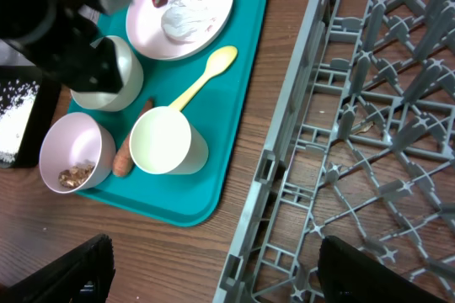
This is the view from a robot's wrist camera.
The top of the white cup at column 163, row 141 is 0.086 m above the table.
